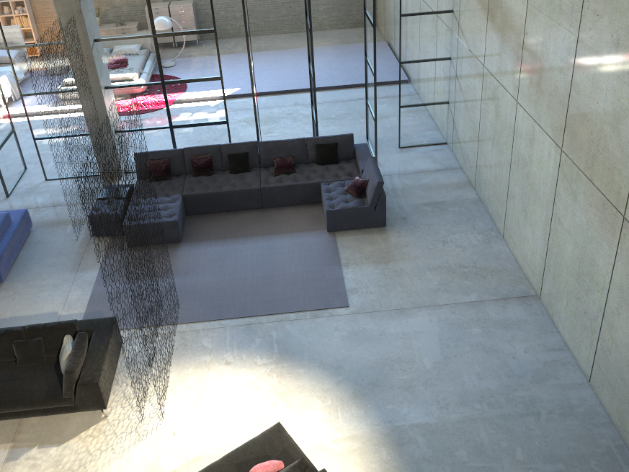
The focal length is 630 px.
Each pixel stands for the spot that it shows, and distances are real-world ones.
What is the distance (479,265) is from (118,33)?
23.2 feet

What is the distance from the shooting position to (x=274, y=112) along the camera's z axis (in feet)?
46.0

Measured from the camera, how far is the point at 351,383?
769 cm

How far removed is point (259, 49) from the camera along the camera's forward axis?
17597 mm

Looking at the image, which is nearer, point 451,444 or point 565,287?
point 451,444

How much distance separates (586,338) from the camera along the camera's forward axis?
7407 mm

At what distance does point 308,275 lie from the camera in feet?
30.5

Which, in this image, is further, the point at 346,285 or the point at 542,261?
the point at 346,285

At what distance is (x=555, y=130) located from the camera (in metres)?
7.38

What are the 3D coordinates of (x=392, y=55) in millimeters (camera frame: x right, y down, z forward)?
(2065, -4750, 16290)

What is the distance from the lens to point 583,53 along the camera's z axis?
6442mm

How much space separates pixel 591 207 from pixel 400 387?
2943 mm

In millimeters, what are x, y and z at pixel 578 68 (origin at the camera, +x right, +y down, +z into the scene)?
(2827, -1786, 6596)

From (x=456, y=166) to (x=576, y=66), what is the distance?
16.5ft

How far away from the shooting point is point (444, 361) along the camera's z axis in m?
7.89

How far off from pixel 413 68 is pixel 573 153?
497cm

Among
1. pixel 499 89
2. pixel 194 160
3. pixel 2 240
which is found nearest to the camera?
pixel 499 89

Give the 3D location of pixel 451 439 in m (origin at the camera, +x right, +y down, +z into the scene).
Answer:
(1.44, 2.12, 7.03)

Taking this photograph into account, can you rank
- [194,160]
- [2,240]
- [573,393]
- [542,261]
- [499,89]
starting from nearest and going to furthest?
[573,393] → [542,261] → [499,89] → [2,240] → [194,160]

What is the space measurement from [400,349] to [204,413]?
246 cm

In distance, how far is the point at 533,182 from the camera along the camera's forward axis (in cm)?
828

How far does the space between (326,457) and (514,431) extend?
201cm
